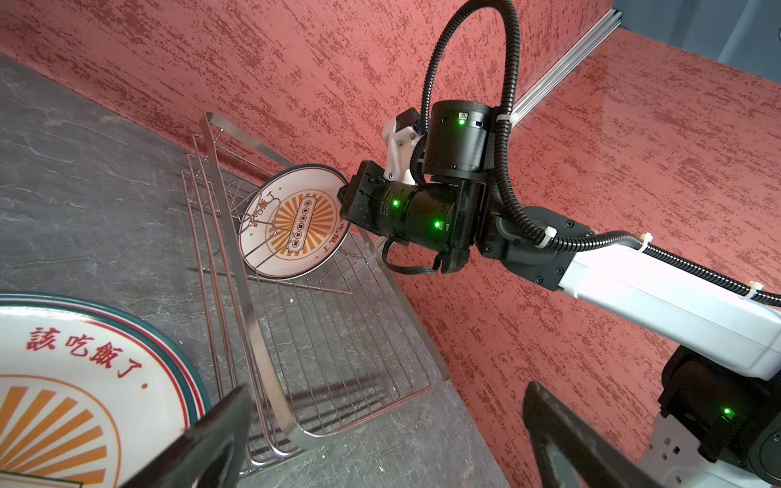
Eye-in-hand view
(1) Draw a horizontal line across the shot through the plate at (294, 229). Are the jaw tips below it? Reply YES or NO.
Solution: YES.
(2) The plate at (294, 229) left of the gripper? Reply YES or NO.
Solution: YES
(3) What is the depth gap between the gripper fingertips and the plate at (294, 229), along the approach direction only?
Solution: Around 0.304 metres forward.
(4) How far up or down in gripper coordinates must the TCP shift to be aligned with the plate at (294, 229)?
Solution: The gripper should go 0.075 metres down.
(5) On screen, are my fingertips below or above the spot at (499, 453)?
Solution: In the photo, the fingertips are above the spot at (499, 453).
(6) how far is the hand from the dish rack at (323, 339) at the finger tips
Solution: 0.359 metres.
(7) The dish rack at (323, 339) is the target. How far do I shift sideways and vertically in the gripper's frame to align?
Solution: It's 0.095 metres left and 0.230 metres down.
